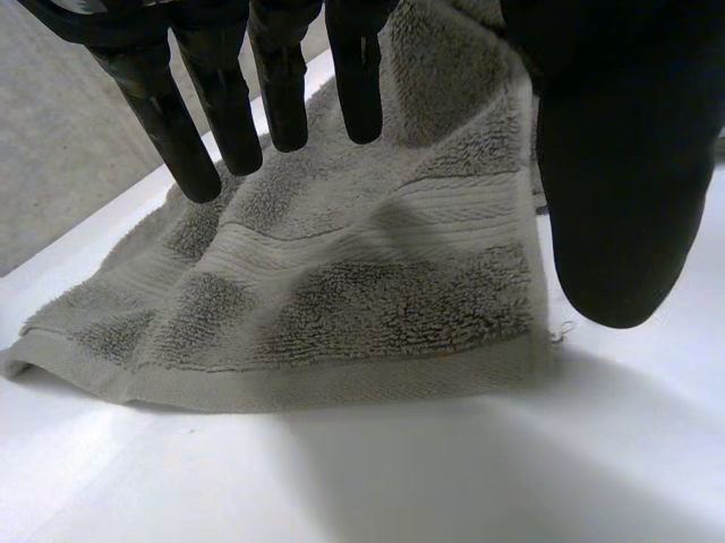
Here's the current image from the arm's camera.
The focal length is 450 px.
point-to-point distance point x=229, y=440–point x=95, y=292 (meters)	0.15
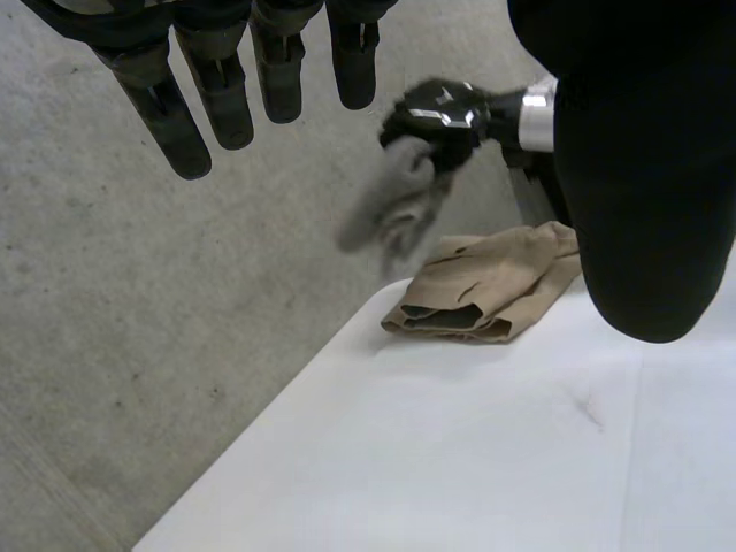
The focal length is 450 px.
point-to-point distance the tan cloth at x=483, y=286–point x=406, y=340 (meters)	0.17
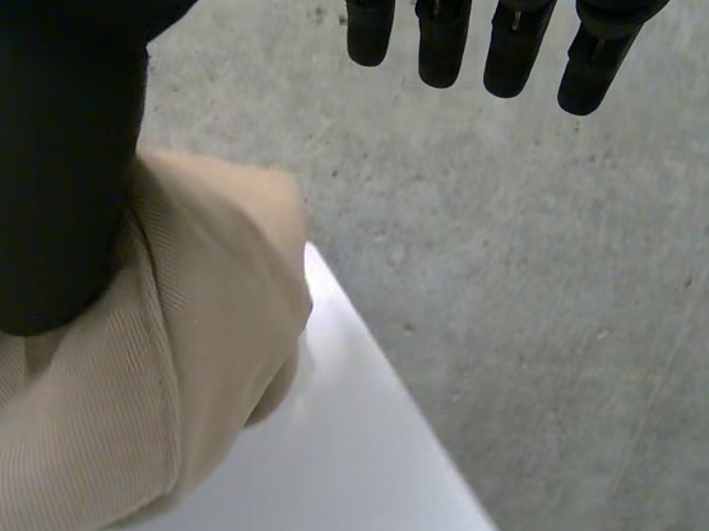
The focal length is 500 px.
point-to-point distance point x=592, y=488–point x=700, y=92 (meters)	0.55
